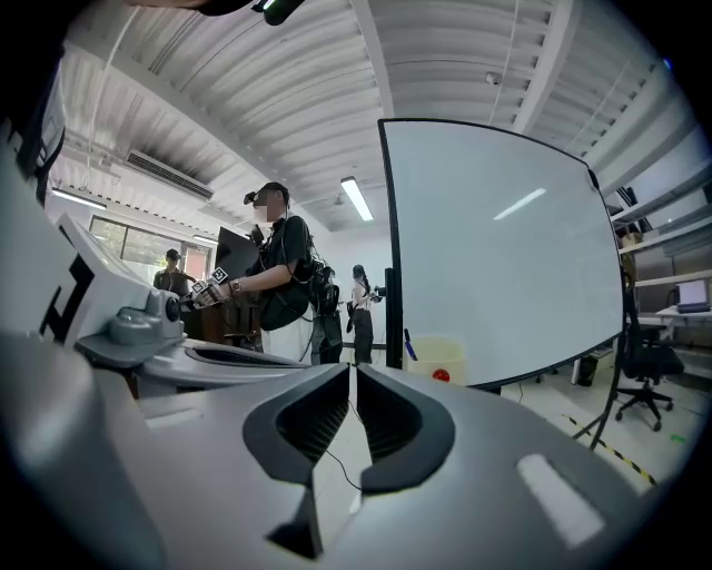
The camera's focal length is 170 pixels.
* **point (329, 207) distance from viewpoint:** 298 centimetres
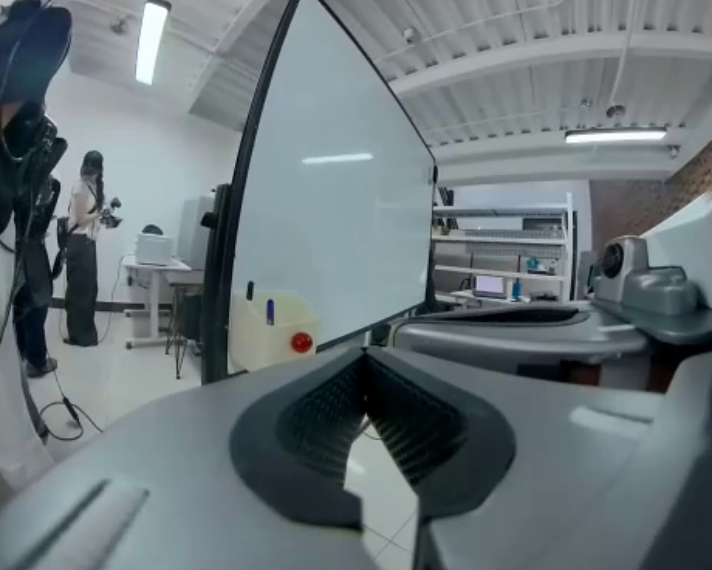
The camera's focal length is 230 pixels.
* **point (219, 226) distance from viewpoint:** 31 centimetres
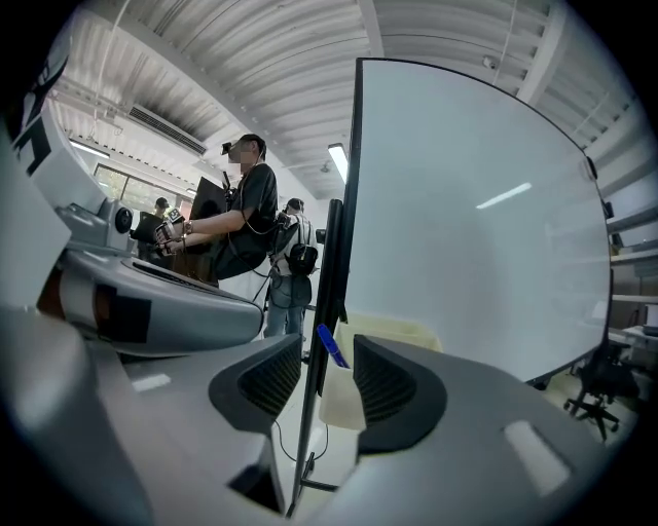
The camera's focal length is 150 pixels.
* **point (372, 257) distance from viewpoint:** 22 centimetres
